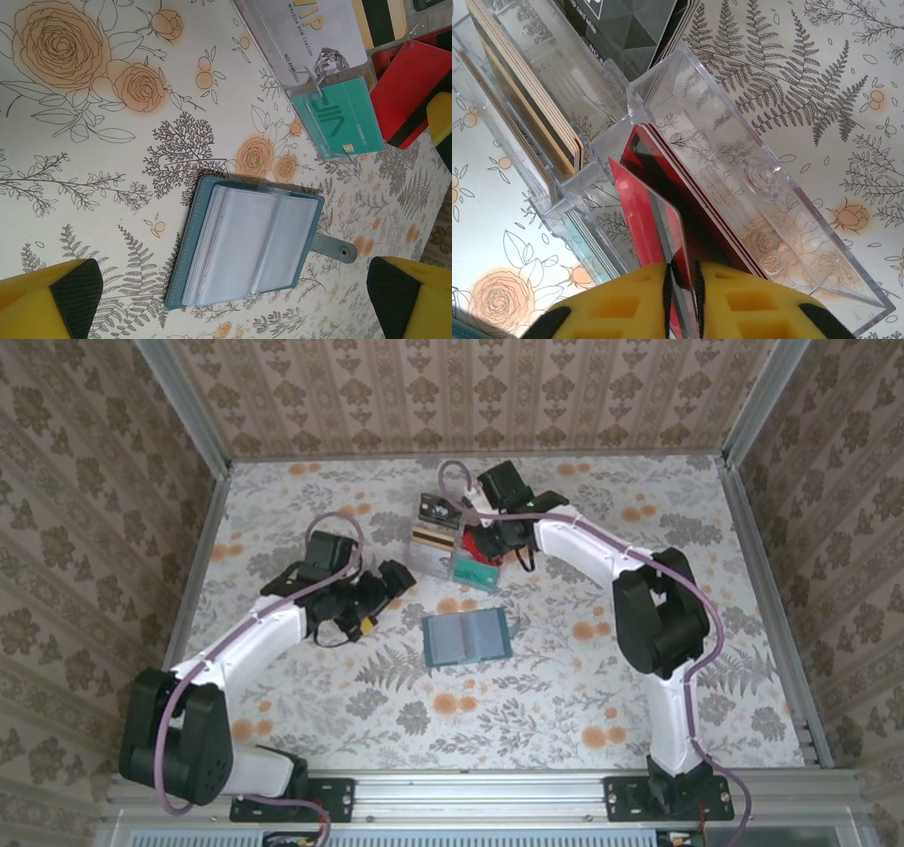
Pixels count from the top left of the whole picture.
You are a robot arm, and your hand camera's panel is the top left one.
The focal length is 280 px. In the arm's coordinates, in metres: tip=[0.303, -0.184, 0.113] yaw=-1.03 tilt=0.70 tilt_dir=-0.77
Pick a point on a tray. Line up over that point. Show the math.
Tray: at (316, 73)
Going straight down, the gripper lands at: (130, 191)
Error right in the picture ~ 0.130 m
Error up in the picture ~ 0.069 m
Picture right, in the arm's axes = (cos(yaw), sin(yaw)) = (cos(-1.03), sin(-1.03)) = (0.515, -0.857)
Picture up, in the arm's axes = (-sin(yaw), cos(yaw)) = (0.857, 0.515)
Move = error right * picture right + error up * picture up = 0.130 * (0.515, -0.857) + 0.069 * (0.857, 0.515) = (0.126, -0.076) m
Target = tip + move = (0.303, -0.184) + (0.126, -0.076) = (0.429, -0.260) m
Distance to move = sqrt(0.126**2 + (-0.076)**2) = 0.147 m
Lined up to begin with (within 0.02 m)? 0.147 >= 0.02, so no
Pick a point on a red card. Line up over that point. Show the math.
Red card: at (410, 88)
Going straight down, the gripper lands at: (130, 191)
Error right in the picture ~ 0.190 m
Error up in the picture ~ 0.058 m
Picture right, in the arm's axes = (cos(yaw), sin(yaw)) = (cos(-1.03), sin(-1.03)) = (0.515, -0.857)
Picture up, in the arm's axes = (-sin(yaw), cos(yaw)) = (0.857, 0.515)
Move = error right * picture right + error up * picture up = 0.190 * (0.515, -0.857) + 0.058 * (0.857, 0.515) = (0.148, -0.133) m
Target = tip + move = (0.303, -0.184) + (0.148, -0.133) = (0.451, -0.317) m
Distance to move = sqrt(0.148**2 + (-0.133)**2) = 0.199 m
Lined up to begin with (within 0.02 m)? 0.199 >= 0.02, so no
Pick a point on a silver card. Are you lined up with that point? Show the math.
Silver card: at (321, 28)
Going straight down, the gripper lands at: (130, 191)
Error right in the picture ~ 0.114 m
Error up in the picture ~ 0.095 m
Picture right, in the arm's axes = (cos(yaw), sin(yaw)) = (cos(-1.03), sin(-1.03)) = (0.515, -0.857)
Picture up, in the arm's axes = (-sin(yaw), cos(yaw)) = (0.857, 0.515)
Move = error right * picture right + error up * picture up = 0.114 * (0.515, -0.857) + 0.095 * (0.857, 0.515) = (0.140, -0.049) m
Target = tip + move = (0.303, -0.184) + (0.140, -0.049) = (0.443, -0.233) m
Distance to move = sqrt(0.140**2 + (-0.049)**2) = 0.148 m
Lined up (within 0.02 m)? 0.148 >= 0.02, so no
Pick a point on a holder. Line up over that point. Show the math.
Holder: at (251, 247)
Going straight down, the gripper lands at: (130, 191)
Error right in the picture ~ 0.088 m
Error up in the picture ~ -0.068 m
Picture right, in the arm's axes = (cos(yaw), sin(yaw)) = (cos(-1.03), sin(-1.03)) = (0.515, -0.857)
Picture up, in the arm's axes = (-sin(yaw), cos(yaw)) = (0.857, 0.515)
Move = error right * picture right + error up * picture up = 0.088 * (0.515, -0.857) + (-0.068) * (0.857, 0.515) = (-0.013, -0.110) m
Target = tip + move = (0.303, -0.184) + (-0.013, -0.110) = (0.290, -0.294) m
Distance to move = sqrt((-0.013)**2 + (-0.110)**2) = 0.111 m
Lined up to begin with (within 0.02 m)? 0.111 >= 0.02, so no
